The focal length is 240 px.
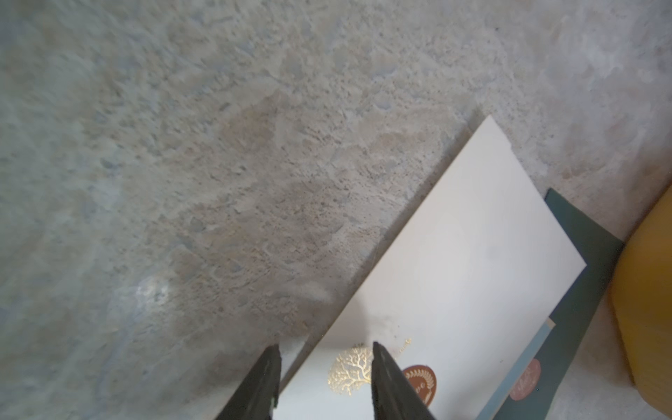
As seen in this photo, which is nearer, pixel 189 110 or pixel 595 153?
pixel 189 110

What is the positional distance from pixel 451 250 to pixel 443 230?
1.1 centimetres

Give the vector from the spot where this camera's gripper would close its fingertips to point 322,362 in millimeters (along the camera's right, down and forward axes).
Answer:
(-3, 9, 8)

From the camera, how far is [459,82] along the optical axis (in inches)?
3.83

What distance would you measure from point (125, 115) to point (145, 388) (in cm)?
8.4

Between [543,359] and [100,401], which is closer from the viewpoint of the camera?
[100,401]

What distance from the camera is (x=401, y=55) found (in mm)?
87

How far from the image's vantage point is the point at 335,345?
0.339 feet

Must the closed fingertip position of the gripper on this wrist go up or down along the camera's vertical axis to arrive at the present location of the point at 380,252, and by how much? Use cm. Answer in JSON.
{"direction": "up", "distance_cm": 3.6}

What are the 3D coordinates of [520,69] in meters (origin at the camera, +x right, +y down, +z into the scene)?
(0.087, -0.063, 0.107)

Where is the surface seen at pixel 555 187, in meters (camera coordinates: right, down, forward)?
(0.128, -0.016, 0.132)

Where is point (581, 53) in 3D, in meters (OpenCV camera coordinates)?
(0.127, -0.077, 0.118)

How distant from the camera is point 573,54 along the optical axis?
116 millimetres

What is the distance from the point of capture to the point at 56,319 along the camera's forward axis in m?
0.069

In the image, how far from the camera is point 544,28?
0.107 m

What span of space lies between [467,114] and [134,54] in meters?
0.119

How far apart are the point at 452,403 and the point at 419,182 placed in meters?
0.125

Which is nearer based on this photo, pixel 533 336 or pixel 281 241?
pixel 281 241

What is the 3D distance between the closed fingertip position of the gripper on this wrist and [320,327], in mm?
9

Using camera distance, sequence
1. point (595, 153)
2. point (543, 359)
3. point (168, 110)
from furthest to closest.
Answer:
point (543, 359), point (595, 153), point (168, 110)

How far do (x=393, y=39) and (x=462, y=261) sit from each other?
0.096m

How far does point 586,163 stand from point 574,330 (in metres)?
0.117

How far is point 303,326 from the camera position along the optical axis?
9.7 centimetres

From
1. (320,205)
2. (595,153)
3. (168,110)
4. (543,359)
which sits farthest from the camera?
(543,359)

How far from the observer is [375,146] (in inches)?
3.58

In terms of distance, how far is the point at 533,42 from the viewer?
0.348 feet

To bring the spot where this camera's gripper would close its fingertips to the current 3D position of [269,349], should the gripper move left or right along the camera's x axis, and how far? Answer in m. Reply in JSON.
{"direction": "left", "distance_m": 0.022}
